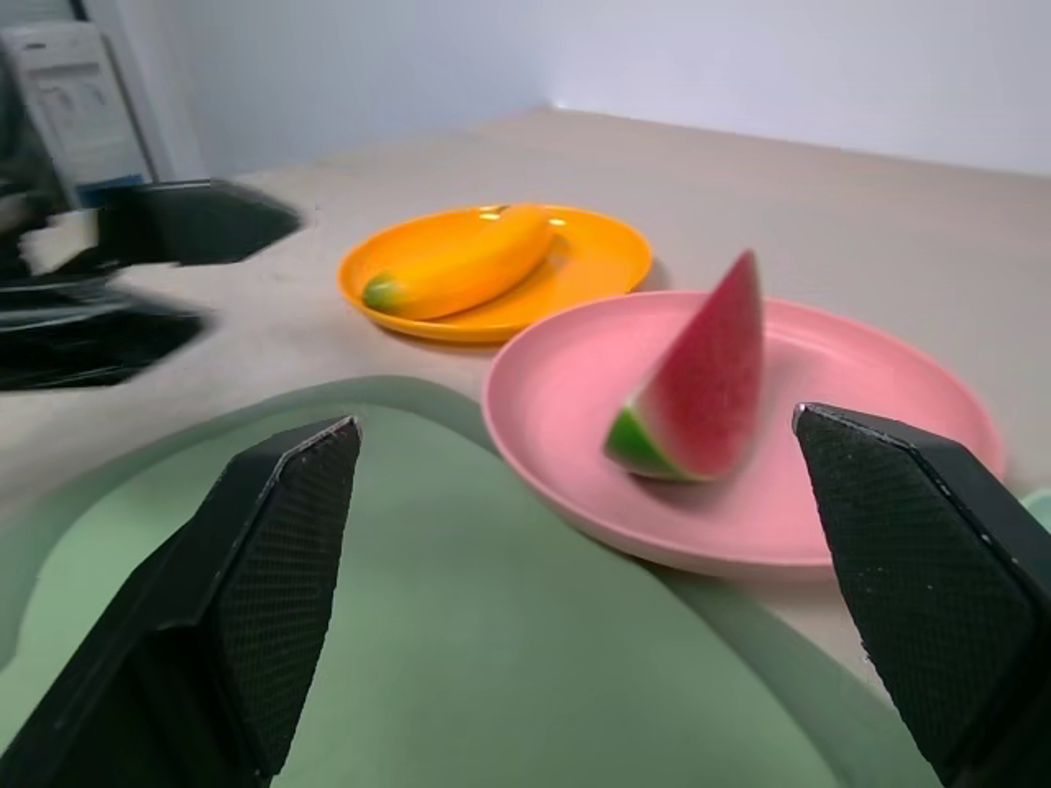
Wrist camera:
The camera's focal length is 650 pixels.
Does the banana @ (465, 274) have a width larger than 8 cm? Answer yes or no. No
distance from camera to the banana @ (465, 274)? Roughly 0.381 m from the viewpoint.
